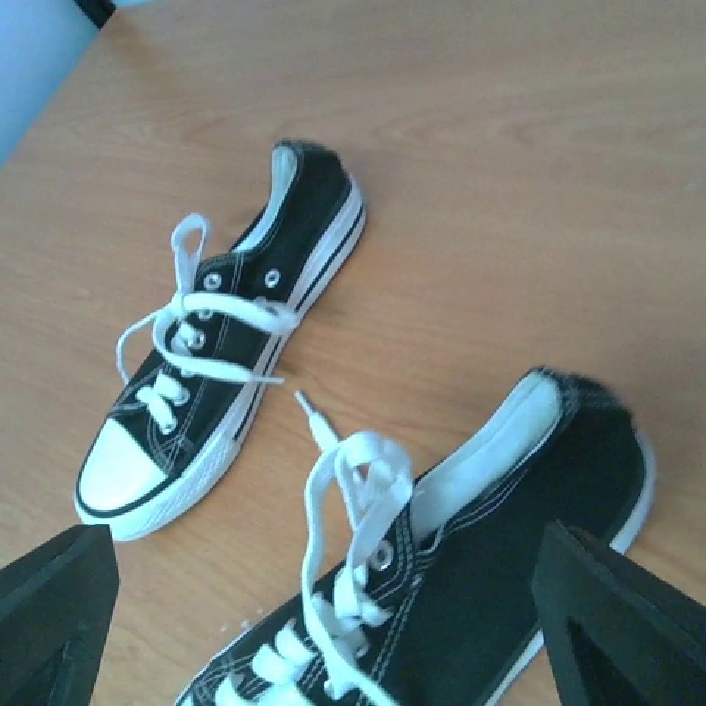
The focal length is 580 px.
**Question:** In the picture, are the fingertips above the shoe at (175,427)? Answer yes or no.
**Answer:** No

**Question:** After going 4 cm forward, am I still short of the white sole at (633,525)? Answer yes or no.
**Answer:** Yes

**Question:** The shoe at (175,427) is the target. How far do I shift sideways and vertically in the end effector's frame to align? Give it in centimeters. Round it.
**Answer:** left 8, down 10

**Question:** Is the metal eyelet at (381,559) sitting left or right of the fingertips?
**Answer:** right

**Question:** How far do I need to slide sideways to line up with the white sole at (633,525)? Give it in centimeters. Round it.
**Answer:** right 11

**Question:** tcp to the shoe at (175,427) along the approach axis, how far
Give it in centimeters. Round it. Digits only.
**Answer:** 19

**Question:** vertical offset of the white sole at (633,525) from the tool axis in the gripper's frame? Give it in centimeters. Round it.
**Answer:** down 7

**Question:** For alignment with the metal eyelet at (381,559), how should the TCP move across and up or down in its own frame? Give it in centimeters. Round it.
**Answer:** right 2, down 8

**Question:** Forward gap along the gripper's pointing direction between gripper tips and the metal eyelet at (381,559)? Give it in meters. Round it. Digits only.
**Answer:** 0.08

